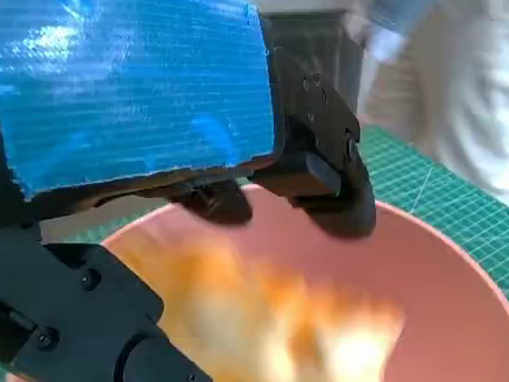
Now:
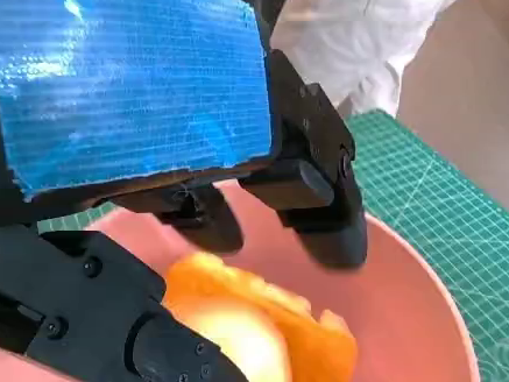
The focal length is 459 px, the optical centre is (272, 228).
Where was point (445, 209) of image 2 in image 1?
[451, 211]
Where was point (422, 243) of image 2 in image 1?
hidden
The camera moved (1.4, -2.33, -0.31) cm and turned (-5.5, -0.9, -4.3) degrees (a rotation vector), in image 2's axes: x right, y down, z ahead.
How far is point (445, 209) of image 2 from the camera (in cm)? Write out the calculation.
Match in image 1: (451, 211)
Lens distortion: small
With the camera's turn undone = (451, 211) rotated by (5.5, 0.9, 4.3) degrees = (463, 180)
Shift in y = 180 − 209 = -29 px
Pixels from centre = 180 − 228 = -48 px
Depth = (focal length × move down − pixels from centre × move ahead) / shift = (459 × (-2.33) − (-48) × (-0.31)) / (-29) = (-1069.47 − 14.88) / (-29) = -1084.35 / (-29) = 37.4 cm
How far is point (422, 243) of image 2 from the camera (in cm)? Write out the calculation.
Match in image 1: hidden, so can't triangulate
Depth ≈ 35.3 cm
